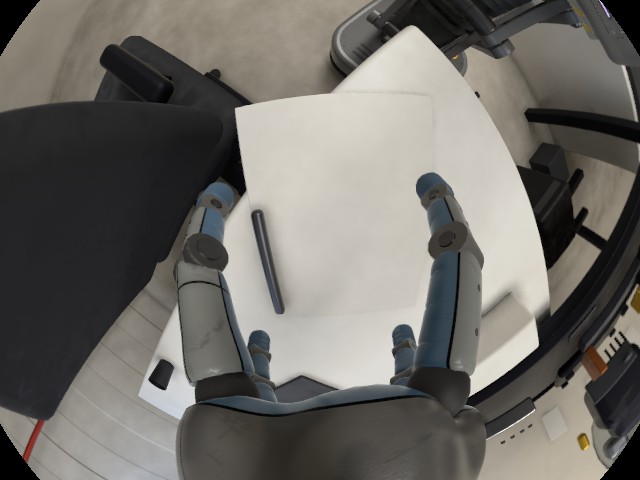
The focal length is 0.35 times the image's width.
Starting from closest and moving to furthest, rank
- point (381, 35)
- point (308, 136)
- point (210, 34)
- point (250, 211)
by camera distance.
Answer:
point (308, 136)
point (250, 211)
point (381, 35)
point (210, 34)

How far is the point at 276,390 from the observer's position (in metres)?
0.438

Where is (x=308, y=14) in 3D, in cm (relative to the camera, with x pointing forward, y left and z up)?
(64.3, 5.3, 103.5)

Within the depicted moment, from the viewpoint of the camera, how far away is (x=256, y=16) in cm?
63.6

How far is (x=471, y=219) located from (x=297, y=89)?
2.973ft

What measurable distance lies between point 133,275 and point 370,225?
17.60 inches

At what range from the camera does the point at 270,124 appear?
8.33 inches

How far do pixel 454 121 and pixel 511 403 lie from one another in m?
1.174

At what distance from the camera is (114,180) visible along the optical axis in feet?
0.467

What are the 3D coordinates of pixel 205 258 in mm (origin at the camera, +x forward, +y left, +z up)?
(59, 33, -5)

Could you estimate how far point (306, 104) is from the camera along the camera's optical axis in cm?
20.2

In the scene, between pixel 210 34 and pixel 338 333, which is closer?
pixel 338 333

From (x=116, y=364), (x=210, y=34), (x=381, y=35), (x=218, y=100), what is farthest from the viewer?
(x=116, y=364)

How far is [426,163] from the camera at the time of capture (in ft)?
0.744

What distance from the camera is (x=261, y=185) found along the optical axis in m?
0.242

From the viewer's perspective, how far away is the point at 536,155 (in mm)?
838

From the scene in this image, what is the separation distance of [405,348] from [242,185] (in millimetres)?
979

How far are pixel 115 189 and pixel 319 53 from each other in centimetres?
99.8

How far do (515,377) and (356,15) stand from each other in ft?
3.889

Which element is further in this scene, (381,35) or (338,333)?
(381,35)

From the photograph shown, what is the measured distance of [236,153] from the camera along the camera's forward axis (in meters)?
0.887

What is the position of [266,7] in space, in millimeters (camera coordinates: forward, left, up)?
(613, 253, 1099)

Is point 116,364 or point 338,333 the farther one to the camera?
point 116,364
